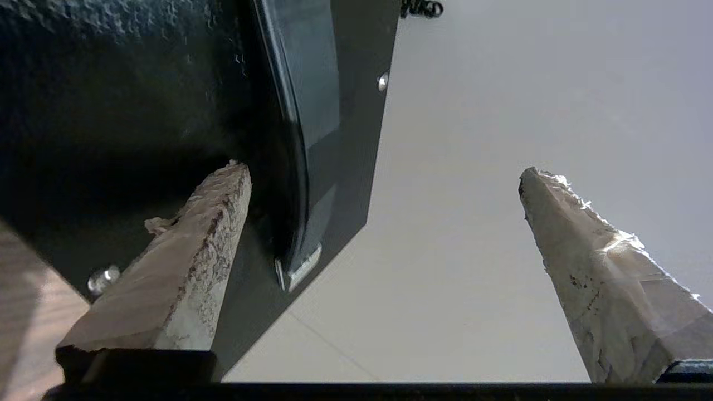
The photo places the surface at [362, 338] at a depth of 45.6 centimetres.
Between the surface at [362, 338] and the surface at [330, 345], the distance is 4.4 centimetres.
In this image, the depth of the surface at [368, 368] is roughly 46.2 centimetres.
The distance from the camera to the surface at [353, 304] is 45.8 centimetres.
